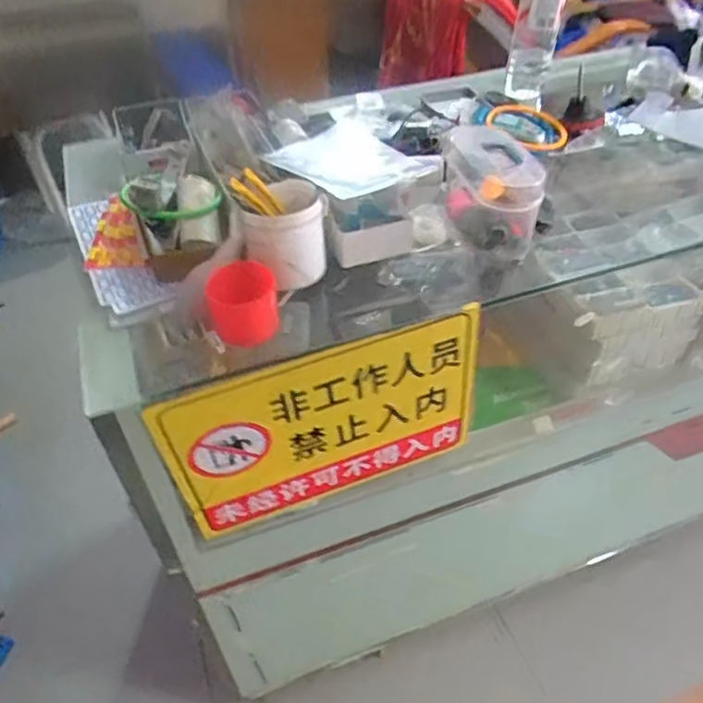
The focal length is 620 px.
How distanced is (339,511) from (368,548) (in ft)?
0.416

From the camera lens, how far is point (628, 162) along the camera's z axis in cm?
97.9

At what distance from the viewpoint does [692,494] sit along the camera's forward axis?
4.038ft

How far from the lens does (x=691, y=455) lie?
3.596 feet

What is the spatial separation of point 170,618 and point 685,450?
1.026 metres

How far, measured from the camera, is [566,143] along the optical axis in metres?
0.859

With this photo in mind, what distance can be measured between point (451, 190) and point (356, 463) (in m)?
0.349

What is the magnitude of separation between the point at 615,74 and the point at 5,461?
1.574 metres

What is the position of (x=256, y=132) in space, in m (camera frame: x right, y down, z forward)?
(-0.118, -0.273, 0.773)

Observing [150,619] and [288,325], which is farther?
[150,619]

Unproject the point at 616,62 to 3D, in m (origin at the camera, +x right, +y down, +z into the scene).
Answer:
(0.449, -0.490, 1.049)

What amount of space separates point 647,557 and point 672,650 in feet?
0.647

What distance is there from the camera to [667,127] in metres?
0.896

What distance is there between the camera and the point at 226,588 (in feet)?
2.707

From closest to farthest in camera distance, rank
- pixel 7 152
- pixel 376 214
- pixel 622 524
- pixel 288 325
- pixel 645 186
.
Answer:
pixel 376 214
pixel 288 325
pixel 645 186
pixel 622 524
pixel 7 152

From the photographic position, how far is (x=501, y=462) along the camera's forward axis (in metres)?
0.886

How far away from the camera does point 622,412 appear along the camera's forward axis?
922 millimetres

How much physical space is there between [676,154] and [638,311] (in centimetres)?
36.7

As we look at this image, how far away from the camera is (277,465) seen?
689mm

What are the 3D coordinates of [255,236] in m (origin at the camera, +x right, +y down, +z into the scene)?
(-0.093, -0.112, 0.602)

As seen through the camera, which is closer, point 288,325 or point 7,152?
point 288,325

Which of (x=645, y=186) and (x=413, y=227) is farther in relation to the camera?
(x=645, y=186)

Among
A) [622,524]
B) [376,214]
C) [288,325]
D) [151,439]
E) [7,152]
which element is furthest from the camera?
[7,152]
